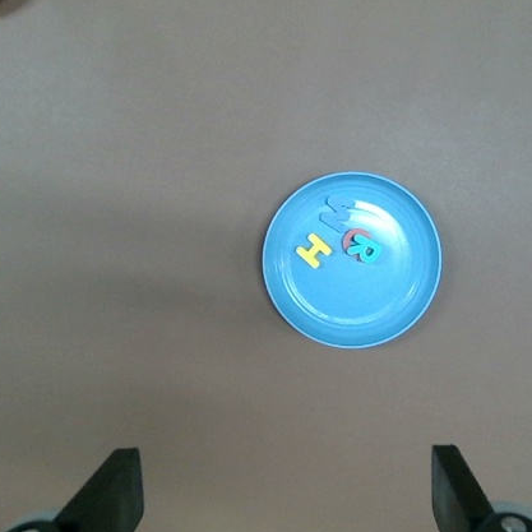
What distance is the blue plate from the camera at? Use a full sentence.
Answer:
The camera is separated from the blue plate by 56.0 centimetres.
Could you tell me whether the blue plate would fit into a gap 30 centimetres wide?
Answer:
yep
